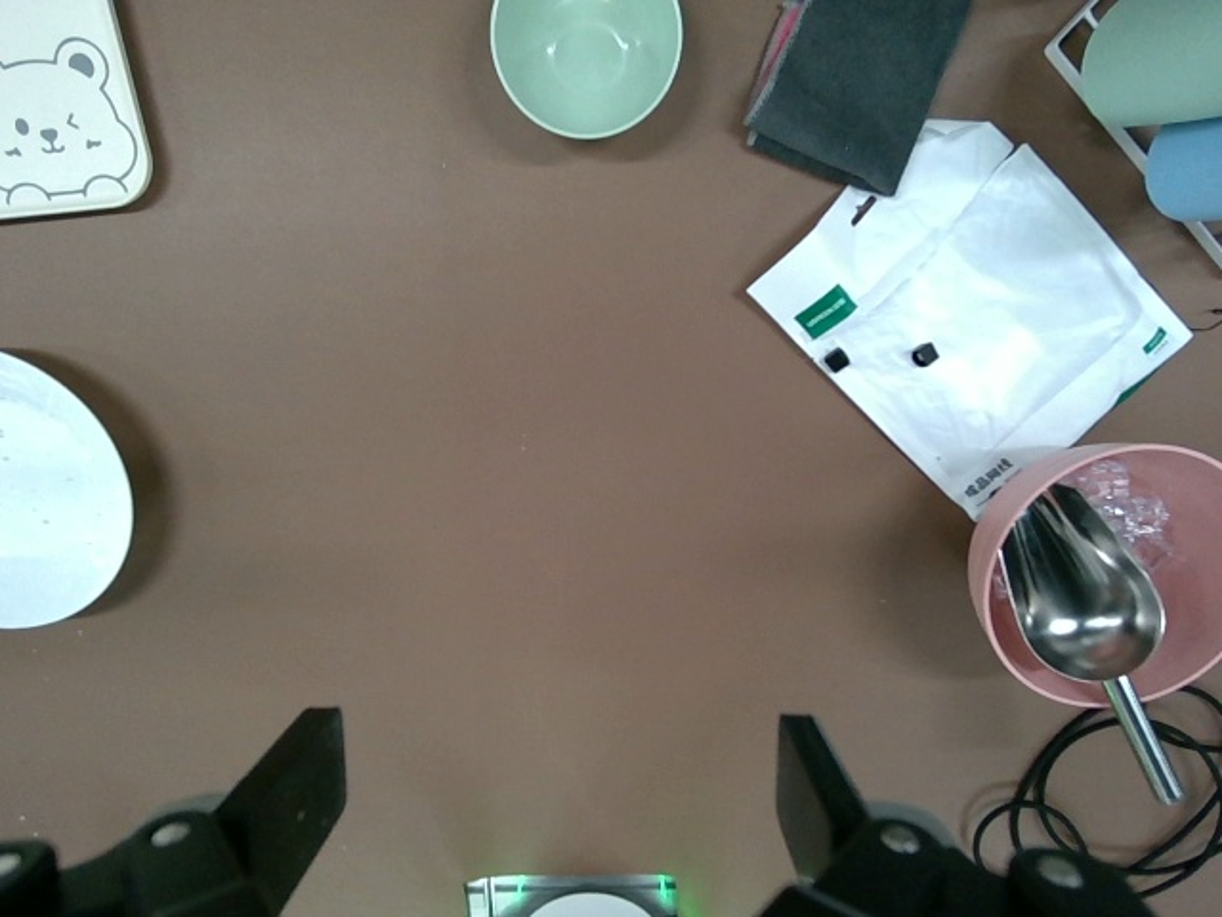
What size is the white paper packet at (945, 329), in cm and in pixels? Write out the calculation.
Physical size ≈ 20.9 cm
Endpoints: (860, 407), (1081, 207)
Size in pixels = √((1081 - 860)² + (407 - 207)²) = 298 px
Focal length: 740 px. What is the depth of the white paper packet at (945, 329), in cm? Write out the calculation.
Depth = focal length · physical size / size in pixels = 740 · 20.9 / 298 = 51.9 cm
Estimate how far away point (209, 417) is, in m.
0.573
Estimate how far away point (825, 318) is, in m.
0.544
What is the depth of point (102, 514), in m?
0.577
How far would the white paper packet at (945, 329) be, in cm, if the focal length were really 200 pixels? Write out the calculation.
Depth = focal length · physical size / size in pixels = 200 · 20.9 / 298 = 14.0 cm
